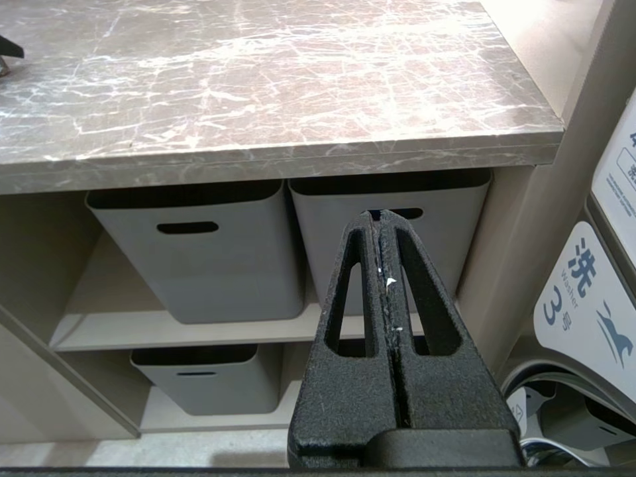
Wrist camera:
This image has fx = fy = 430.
- How far is the surface at 30,57 from where the picture was taken (cm)? Tell me briefly.
- Close to 56 cm.
- How far is the surface at 265,77 from where the picture was taken (cm)? Tell me briefly.
- Close to 47 cm.
- How far is the surface at 191,201 from where the picture was taken (cm)? Tell me briefly.
- Close to 54 cm.
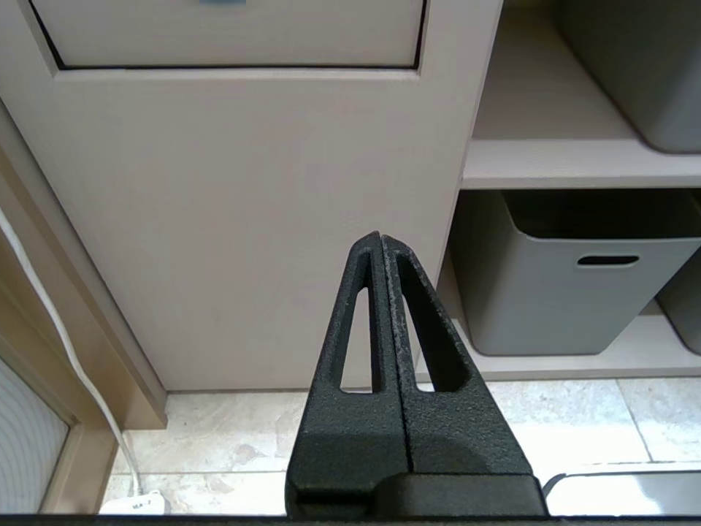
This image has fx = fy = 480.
- How far is the surface at 558,413 from where the picture was taken (cm)? Tell me briefly.
- Close to 80 cm.
- How far is the surface at 642,341 from where the picture was taken (cm)? Tell me briefly.
- Close to 85 cm.
- How far is the surface at 115,485 from where the picture was taken (cm)? Tell me briefly.
- Close to 73 cm.
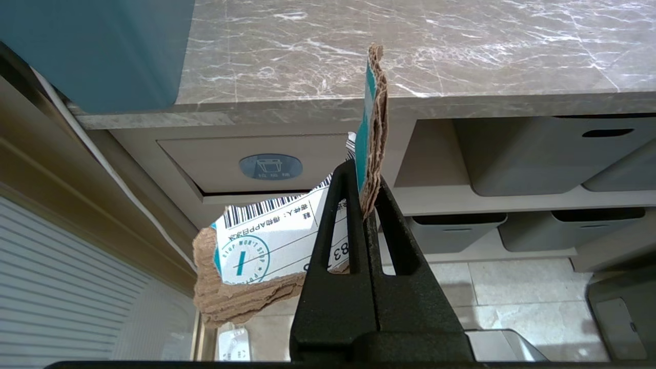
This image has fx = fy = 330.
- How far is the surface at 25,131 from where the picture was taken (cm)? Tell me briefly.
- Close to 34 cm.
- How far is the surface at 606,172 from where the picture was taken (cm)? Tell me briefly.
- Close to 71 cm.
- How far is the surface at 19,192 from where the picture was taken (cm)? Tell me briefly.
- Close to 38 cm.
